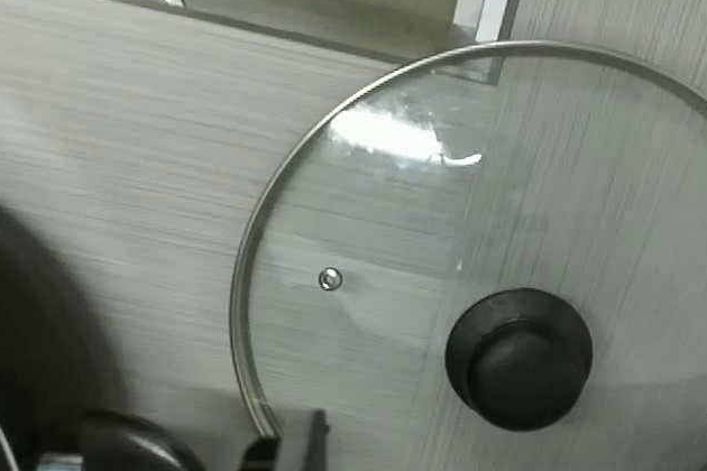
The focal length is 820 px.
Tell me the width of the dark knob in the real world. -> About 6.0 cm
